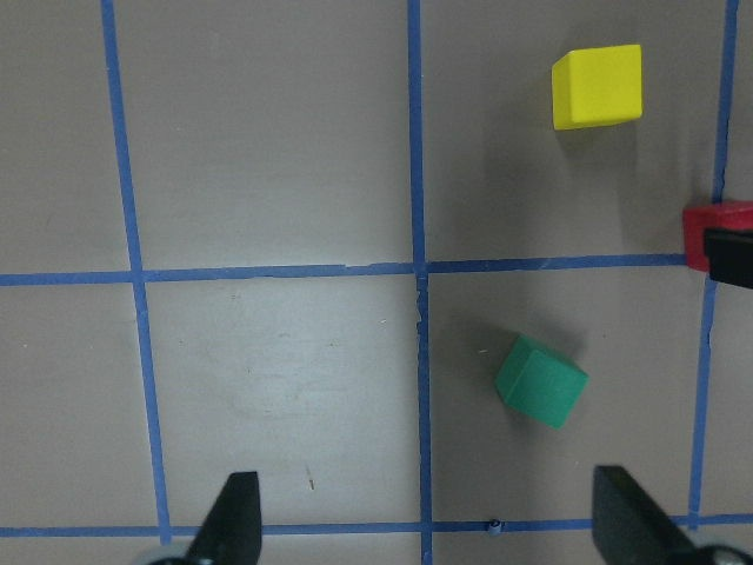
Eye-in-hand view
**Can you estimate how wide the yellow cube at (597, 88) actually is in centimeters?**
I'd say 6.1 cm.

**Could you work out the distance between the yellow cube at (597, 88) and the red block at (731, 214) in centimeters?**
Roughly 13.5 cm in a straight line.

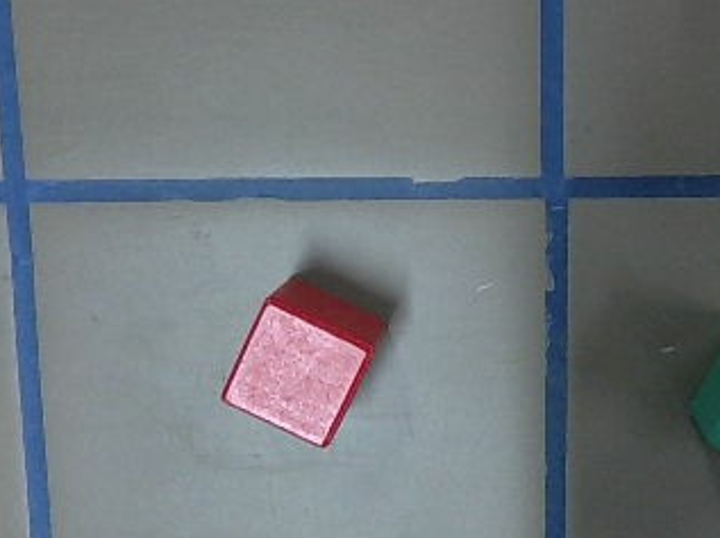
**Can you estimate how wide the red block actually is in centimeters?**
I'd say 4.8 cm.

